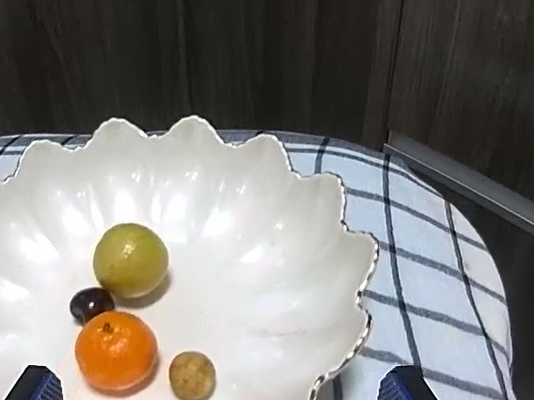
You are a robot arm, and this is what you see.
- What horizontal direction, left or right, takes the green fruit located at [129, 253] to the white scalloped bowl located at [266, 285] in this picture?
- Right
- Is a finger opening of 0.019 metres too small for the green fruit located at [129, 253]?
- Yep
